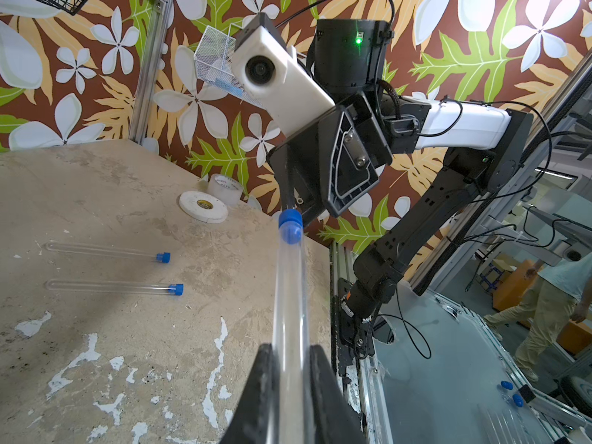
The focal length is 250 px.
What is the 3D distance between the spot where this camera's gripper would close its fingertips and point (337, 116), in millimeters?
155

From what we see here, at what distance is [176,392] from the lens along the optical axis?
0.28 metres

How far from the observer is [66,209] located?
418mm

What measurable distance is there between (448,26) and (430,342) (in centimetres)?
72.2

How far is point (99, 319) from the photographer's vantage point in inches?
12.05

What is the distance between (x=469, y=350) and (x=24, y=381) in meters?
0.88

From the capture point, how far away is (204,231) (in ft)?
1.82

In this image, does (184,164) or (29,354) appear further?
(184,164)

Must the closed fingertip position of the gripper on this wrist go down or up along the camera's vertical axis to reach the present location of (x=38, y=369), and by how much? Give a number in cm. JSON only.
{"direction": "down", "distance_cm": 8.8}

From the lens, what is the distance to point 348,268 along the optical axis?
74.2cm

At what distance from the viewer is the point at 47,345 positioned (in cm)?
26.1

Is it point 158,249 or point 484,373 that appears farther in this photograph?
point 484,373

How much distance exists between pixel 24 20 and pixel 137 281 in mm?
487

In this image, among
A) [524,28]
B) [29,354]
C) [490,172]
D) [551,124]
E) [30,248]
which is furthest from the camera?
[551,124]

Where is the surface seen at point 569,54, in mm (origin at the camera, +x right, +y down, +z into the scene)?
(639, -366, 594)

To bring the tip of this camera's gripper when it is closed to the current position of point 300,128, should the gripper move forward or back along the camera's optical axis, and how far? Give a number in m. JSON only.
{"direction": "forward", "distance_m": 0.126}

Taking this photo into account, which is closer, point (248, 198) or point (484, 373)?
point (484, 373)

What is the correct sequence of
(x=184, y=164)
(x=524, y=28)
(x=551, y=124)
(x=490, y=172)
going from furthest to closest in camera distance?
(x=184, y=164) → (x=551, y=124) → (x=524, y=28) → (x=490, y=172)

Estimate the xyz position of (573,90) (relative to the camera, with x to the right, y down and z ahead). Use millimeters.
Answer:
(651, -291, 598)

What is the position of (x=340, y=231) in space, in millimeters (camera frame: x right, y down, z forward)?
(146, 28, 830)

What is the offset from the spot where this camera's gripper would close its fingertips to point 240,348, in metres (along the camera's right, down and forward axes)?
(-0.080, 0.125, 0.272)

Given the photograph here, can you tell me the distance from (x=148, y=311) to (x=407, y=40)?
0.78 m

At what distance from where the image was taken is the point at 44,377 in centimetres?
24.0

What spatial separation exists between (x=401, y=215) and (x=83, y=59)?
2.961 feet

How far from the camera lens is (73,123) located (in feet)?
1.94

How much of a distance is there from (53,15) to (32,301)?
20.24 inches

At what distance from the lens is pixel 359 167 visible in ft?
0.66
